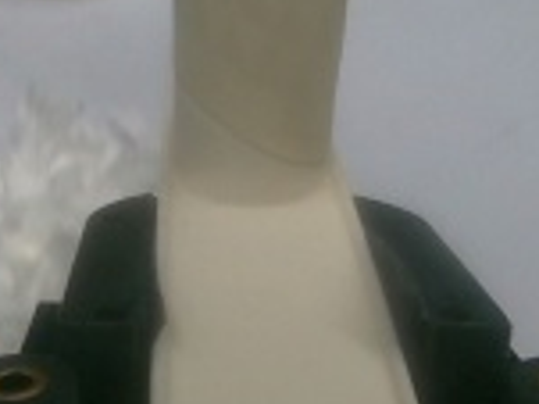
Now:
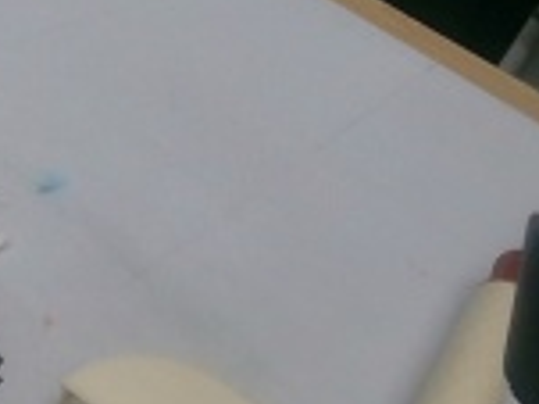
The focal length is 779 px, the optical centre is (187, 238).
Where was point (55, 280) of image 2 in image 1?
out of view
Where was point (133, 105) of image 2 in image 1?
out of view
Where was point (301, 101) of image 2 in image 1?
out of view
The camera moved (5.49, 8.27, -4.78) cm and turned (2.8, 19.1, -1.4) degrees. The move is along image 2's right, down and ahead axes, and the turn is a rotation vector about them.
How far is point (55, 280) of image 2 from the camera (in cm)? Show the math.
In image 1: out of view, so can't triangulate
Depth by eye ≈ 23.0 cm
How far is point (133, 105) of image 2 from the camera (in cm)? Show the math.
In image 1: out of view, so can't triangulate
Depth by eye ≈ 31.2 cm
